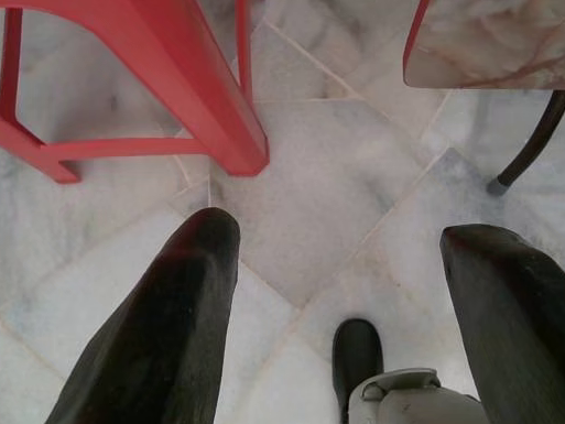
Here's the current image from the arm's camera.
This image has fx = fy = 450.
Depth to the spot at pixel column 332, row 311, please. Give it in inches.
25.1 in.
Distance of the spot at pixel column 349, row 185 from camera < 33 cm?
No.
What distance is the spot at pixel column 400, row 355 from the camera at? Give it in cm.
61.9 cm.
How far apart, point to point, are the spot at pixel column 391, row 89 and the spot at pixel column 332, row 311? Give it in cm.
34.5 cm.
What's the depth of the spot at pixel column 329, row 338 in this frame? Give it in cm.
63.2 cm.
